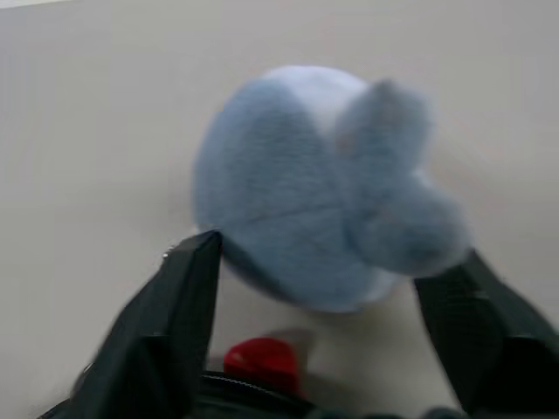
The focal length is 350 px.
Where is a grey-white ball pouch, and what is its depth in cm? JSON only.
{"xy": [318, 188], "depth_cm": 8.0}
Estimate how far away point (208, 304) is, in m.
0.087
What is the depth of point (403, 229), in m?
0.065
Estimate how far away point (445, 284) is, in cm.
7.7
